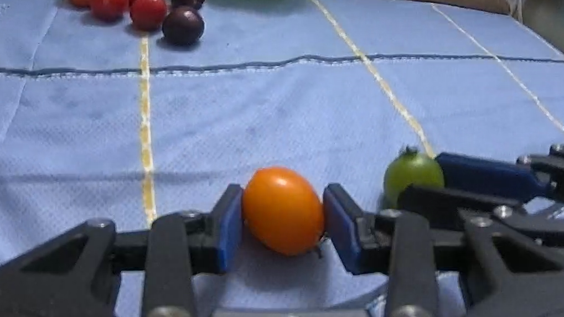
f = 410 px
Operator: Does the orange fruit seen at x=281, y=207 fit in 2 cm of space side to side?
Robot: No.
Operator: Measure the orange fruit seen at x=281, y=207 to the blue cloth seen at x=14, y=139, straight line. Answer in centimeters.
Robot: Approximately 13.3 cm.
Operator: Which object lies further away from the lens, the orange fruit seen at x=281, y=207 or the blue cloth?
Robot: The blue cloth.
